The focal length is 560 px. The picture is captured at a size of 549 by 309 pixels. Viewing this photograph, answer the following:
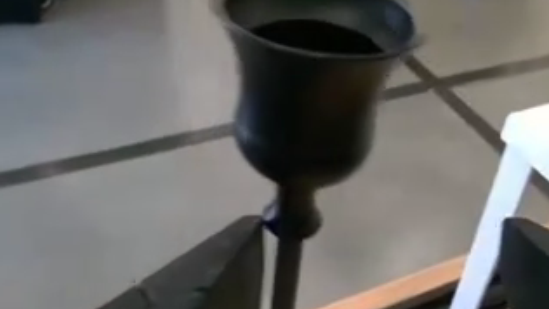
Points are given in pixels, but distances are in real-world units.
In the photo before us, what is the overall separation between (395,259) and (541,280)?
1.351 metres

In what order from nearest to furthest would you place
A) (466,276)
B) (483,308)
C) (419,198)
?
1. (466,276)
2. (483,308)
3. (419,198)

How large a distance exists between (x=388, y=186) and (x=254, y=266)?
1546mm

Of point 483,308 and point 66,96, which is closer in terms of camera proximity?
point 483,308

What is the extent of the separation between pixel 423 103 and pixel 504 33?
2.424 feet

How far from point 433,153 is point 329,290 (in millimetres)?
635

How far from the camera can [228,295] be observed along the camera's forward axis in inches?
3.26

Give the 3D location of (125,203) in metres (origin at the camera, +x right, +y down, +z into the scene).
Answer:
(-0.394, 0.133, 1.560)

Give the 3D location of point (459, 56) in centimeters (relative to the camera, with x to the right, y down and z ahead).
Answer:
(75.1, -39.8, 221.6)

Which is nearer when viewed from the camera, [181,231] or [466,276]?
[466,276]

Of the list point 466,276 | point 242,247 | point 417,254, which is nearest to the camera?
point 242,247

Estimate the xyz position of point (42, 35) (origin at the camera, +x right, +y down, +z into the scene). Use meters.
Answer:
(-0.913, -0.473, 2.339)

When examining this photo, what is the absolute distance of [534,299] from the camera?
0.087m

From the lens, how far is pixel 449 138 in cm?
178.7

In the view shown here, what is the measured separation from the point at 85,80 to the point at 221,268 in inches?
82.56

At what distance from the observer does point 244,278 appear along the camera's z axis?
9.0 centimetres

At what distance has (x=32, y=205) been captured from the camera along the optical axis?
1.565 meters

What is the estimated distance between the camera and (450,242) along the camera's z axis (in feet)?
4.687

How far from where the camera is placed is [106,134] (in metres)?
1.803

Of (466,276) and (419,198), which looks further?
(419,198)

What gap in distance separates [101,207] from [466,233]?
0.973m

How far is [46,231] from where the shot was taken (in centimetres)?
148.9

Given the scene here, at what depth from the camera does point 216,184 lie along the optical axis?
1.618m
